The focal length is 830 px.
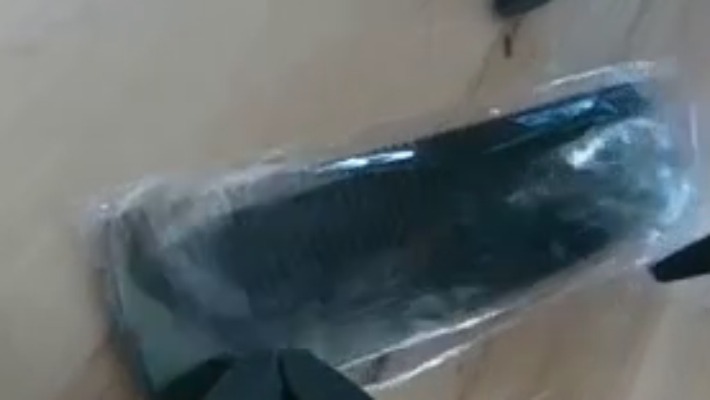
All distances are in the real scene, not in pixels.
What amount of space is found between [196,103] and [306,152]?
1.9 cm

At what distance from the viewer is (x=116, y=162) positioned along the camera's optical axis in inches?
4.30

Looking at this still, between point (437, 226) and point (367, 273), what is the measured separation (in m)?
0.017

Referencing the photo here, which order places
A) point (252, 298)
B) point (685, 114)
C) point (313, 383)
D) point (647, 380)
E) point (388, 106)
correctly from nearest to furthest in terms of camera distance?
point (313, 383), point (252, 298), point (388, 106), point (647, 380), point (685, 114)

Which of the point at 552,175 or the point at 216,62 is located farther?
the point at 552,175

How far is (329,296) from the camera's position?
12.7cm

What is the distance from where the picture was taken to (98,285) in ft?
0.339

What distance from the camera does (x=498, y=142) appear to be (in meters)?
0.155

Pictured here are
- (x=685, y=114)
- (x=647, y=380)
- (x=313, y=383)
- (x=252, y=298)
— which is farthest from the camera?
(x=685, y=114)

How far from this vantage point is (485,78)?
0.519 feet

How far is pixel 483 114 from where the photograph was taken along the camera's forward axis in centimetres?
15.5

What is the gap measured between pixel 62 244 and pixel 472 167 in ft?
0.248

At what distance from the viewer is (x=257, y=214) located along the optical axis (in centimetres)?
12.2

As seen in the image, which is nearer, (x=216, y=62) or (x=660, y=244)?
(x=216, y=62)

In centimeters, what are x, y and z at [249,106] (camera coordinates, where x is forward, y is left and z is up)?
(12.5, 1.6, 1.4)

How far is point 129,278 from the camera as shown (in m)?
0.106

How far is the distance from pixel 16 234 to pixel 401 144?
67 mm

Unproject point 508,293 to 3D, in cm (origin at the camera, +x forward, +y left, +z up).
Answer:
(14.8, -2.6, -1.6)

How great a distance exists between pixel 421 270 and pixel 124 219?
5.2 cm

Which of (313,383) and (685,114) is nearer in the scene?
(313,383)

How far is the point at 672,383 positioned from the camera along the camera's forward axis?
0.556 ft

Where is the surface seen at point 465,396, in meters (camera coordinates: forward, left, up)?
(0.137, -0.017, -0.032)
